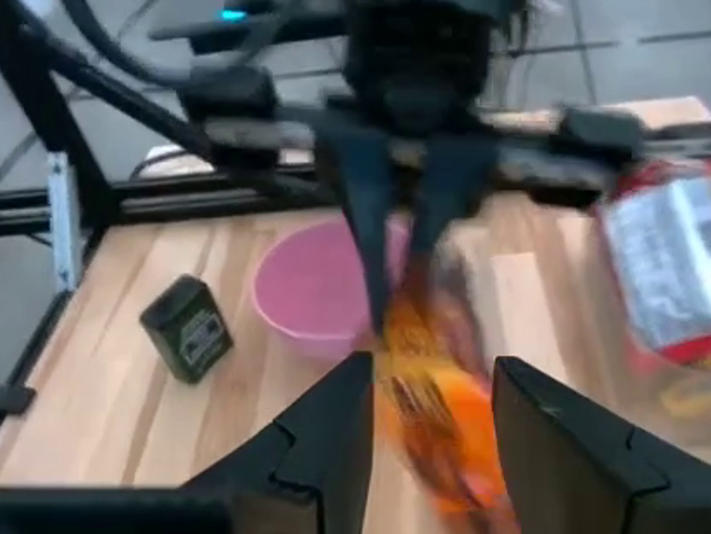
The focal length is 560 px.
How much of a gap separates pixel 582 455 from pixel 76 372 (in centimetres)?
56.4

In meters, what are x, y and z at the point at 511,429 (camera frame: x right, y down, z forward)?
(0.025, 0.026, 0.088)

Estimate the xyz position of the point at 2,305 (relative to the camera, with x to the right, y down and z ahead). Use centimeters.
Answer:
(-119.2, 13.0, 194.6)

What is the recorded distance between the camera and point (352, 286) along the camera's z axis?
54.0cm

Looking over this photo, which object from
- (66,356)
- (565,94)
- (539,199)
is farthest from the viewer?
(565,94)

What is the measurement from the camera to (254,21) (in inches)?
39.03

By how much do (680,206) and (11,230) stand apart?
0.74 metres

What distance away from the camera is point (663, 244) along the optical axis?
391mm

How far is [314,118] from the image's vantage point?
8.58 inches

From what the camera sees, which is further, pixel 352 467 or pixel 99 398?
pixel 99 398

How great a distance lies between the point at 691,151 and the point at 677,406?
0.34 meters

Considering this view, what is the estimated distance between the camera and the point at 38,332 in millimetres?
588

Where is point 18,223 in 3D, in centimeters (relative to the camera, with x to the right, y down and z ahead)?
(-41.9, -5.3, 71.8)

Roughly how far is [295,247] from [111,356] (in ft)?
0.69

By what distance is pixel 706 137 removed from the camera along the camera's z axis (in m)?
0.62

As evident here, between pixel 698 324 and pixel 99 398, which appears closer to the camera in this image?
pixel 698 324

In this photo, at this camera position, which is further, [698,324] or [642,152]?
[698,324]

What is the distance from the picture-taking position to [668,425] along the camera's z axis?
40.7cm

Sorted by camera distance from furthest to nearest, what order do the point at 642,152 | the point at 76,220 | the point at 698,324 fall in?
the point at 76,220
the point at 698,324
the point at 642,152

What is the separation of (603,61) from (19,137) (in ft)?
9.49

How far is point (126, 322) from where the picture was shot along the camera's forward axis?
0.58 meters

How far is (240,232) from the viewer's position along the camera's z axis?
0.67m

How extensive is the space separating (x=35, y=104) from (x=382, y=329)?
561 mm
